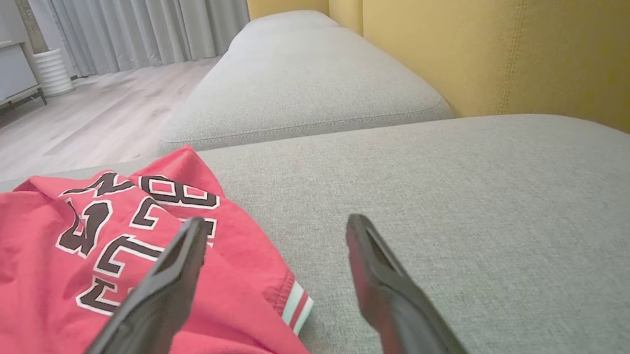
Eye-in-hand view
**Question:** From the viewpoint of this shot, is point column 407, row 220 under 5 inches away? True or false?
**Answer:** false

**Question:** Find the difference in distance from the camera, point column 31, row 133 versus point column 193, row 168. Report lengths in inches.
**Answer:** around 65.2 inches

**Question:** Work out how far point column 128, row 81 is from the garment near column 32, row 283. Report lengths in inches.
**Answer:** around 129.0 inches

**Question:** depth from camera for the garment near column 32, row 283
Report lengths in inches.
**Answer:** around 7.5 inches

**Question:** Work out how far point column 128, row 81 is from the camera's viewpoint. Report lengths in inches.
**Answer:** around 116.4 inches

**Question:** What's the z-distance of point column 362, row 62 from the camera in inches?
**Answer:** around 32.7 inches

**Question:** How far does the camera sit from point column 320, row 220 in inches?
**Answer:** around 10.6 inches

